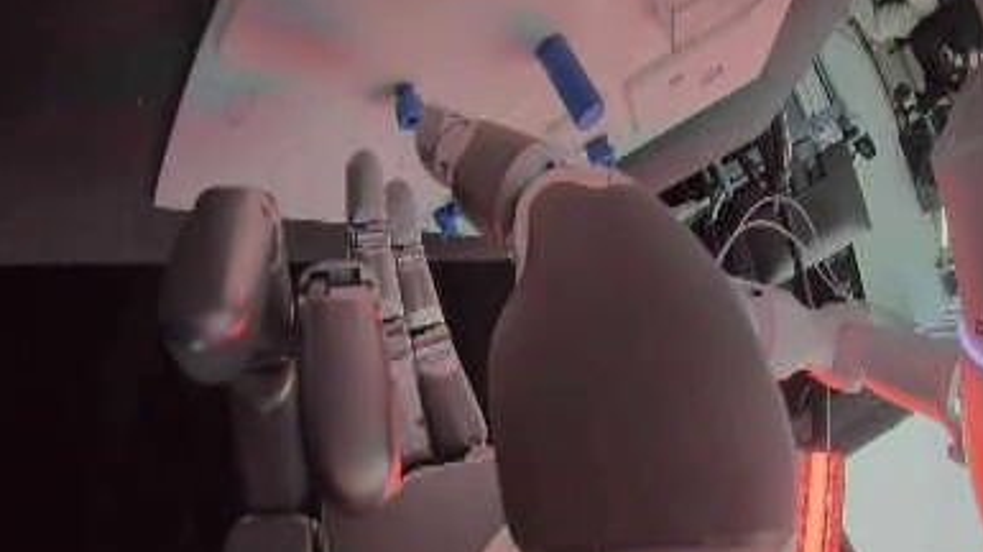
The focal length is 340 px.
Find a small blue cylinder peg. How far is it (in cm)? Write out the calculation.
Position in the image: (570, 80)
Opposite edges: (547, 37), (594, 124)
Span in the image = √((594 - 547)² + (124 - 37)²) = 99 px
Actual span ≈ 4.3 cm
Distance = focal length × actual span / span in the image = 340 × 4.3 / 99 = 14.8 cm
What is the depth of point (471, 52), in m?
0.158
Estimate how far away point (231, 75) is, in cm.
10.5
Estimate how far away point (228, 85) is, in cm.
10.8
